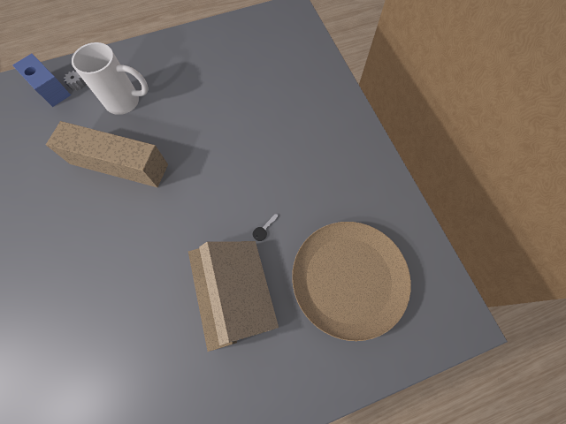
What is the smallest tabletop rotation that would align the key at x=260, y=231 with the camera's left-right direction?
50 degrees

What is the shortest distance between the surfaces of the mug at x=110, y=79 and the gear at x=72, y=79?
5.0cm

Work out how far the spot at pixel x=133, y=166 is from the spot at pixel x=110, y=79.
16.4cm

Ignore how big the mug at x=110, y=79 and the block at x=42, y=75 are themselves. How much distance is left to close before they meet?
6.7cm

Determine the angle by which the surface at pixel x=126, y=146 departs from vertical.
90 degrees

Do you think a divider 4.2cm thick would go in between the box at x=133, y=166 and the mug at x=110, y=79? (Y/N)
Y

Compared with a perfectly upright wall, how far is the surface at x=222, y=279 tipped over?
45 degrees

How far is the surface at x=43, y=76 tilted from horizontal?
1 degree

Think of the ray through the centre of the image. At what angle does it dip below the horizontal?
70 degrees

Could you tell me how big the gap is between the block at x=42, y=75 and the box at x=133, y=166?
10.6cm

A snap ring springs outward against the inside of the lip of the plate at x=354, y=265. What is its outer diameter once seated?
17.4cm

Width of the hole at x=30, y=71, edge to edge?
2.0cm

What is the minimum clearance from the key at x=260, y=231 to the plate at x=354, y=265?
6.1cm

